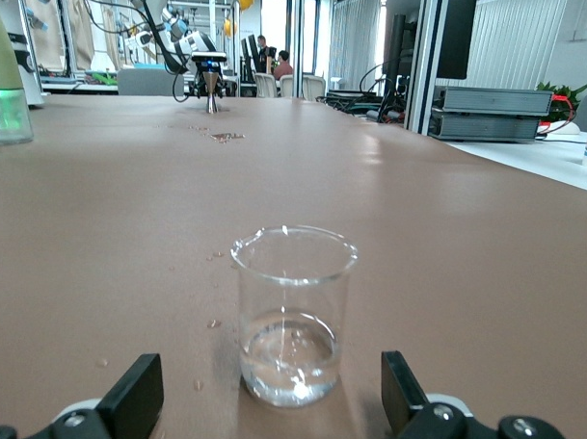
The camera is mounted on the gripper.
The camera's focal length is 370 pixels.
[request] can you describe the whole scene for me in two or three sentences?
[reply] a clear glass beaker sits on a big brown tabletop in front of two black gripper fingers, with a few droplets scattered on the surface. farther back there's a robot arm reaching down to the table, and some people and white chairs are in the background. on the right there are stacked grey boxes and a green plant.
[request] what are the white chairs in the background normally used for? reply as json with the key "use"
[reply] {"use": "sitting"}
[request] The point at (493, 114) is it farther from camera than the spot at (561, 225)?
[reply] Yep
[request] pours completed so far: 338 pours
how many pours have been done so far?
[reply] 338 pours
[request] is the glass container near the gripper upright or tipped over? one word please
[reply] upright
